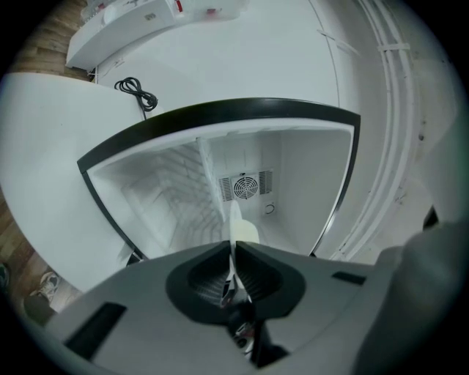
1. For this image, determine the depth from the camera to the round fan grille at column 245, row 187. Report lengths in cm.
Close to 35.5 cm.
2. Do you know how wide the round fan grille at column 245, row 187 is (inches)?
Probably around 3.1 in.
